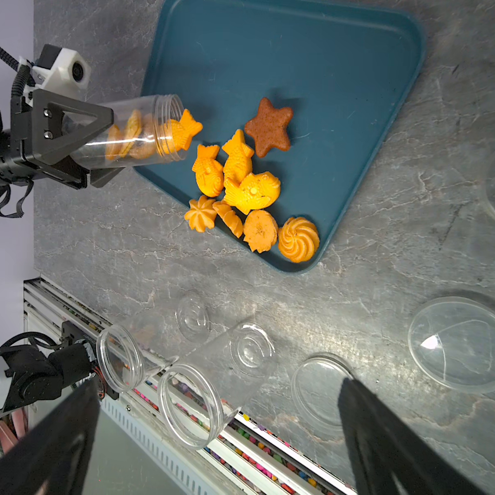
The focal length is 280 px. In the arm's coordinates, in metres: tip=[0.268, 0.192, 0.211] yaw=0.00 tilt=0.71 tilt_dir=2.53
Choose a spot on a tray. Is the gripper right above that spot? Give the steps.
Tray: pixel (312, 63)
Spot straight below the gripper: (344, 285)
Offset right in the image ≈ -0.034 m
Offset up in the image ≈ 0.192 m
Image right, in the arm's axes = (cos(yaw), sin(yaw)) = (cos(0.00), sin(0.00)) = (1.000, 0.000)
Image up, in the arm's axes = (-sin(yaw), cos(yaw)) = (0.000, 1.000)
Move = offset right · image right + offset up · image up = -0.034 · (1.000, 0.000) + 0.192 · (0.000, 1.000) = (-0.034, 0.192) m
Target = tip + move = (0.268, 0.192) + (-0.034, 0.192) = (0.234, 0.384) m
Distance to move = √((-0.034)² + 0.192²) = 0.195 m
Lined up (within 0.02 m)? 0.195 ≥ 0.02, so no
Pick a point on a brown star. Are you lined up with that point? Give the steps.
Brown star: pixel (270, 128)
Spot straight below the gripper: (344, 285)
Offset right in the image ≈ -0.068 m
Offset up in the image ≈ 0.139 m
Image right, in the arm's axes = (cos(yaw), sin(yaw)) = (cos(0.00), sin(0.00)) = (1.000, 0.000)
Image up, in the arm's axes = (-sin(yaw), cos(yaw)) = (0.000, 1.000)
Move = offset right · image right + offset up · image up = -0.068 · (1.000, 0.000) + 0.139 · (0.000, 1.000) = (-0.068, 0.139) m
Target = tip + move = (0.268, 0.192) + (-0.068, 0.139) = (0.200, 0.331) m
Distance to move = √((-0.068)² + 0.139²) = 0.155 m
Lined up (within 0.02 m)? 0.155 ≥ 0.02, so no
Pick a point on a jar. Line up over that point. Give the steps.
Jar: pixel (158, 113)
Spot straight below the gripper: (344, 285)
Offset right in the image ≈ -0.147 m
Offset up in the image ≈ 0.147 m
Image right, in the arm's axes = (cos(yaw), sin(yaw)) = (cos(0.00), sin(0.00)) = (1.000, 0.000)
Image up, in the arm's axes = (-sin(yaw), cos(yaw)) = (0.000, 1.000)
Move = offset right · image right + offset up · image up = -0.147 · (1.000, 0.000) + 0.147 · (0.000, 1.000) = (-0.147, 0.147) m
Target = tip + move = (0.268, 0.192) + (-0.147, 0.147) = (0.121, 0.339) m
Distance to move = √((-0.147)² + 0.147²) = 0.208 m
Already lined up (within 0.02 m)? 0.208 ≥ 0.02, so no
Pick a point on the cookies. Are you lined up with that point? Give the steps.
Cookies: pixel (241, 189)
Spot straight below the gripper: (344, 285)
Offset right in the image ≈ -0.095 m
Offset up in the image ≈ 0.085 m
Image right, in the arm's axes = (cos(yaw), sin(yaw)) = (cos(0.00), sin(0.00)) = (1.000, 0.000)
Image up, in the arm's axes = (-sin(yaw), cos(yaw)) = (0.000, 1.000)
Move = offset right · image right + offset up · image up = -0.095 · (1.000, 0.000) + 0.085 · (0.000, 1.000) = (-0.095, 0.085) m
Target = tip + move = (0.268, 0.192) + (-0.095, 0.085) = (0.173, 0.277) m
Distance to move = √((-0.095)² + 0.085²) = 0.127 m
Lined up (within 0.02 m)? 0.127 ≥ 0.02, so no
